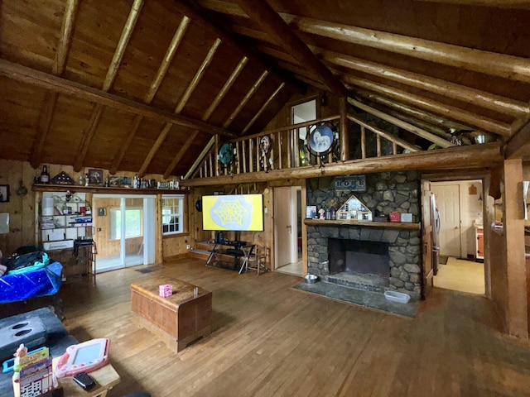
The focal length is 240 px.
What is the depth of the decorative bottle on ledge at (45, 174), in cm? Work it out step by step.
Opposite edges: (44, 164), (44, 183)
Physical size parallel to the image plane ~ 38.4 cm
Apparent size = 183 - 164 = 19 px
Distance from the camera = focal length * physical size / apparent size = 240 * 38.4 / 19 = 485.1 cm
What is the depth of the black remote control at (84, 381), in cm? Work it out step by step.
Opposite edges: (77, 374), (93, 388)
Physical size parallel to the image plane ~ 14.5 cm
Apparent size = sqrt((93 - 77)**2 + (388 - 374)**2) = 21 px
Distance from the camera = focal length * physical size / apparent size = 240 * 14.5 / 21 = 165.7 cm
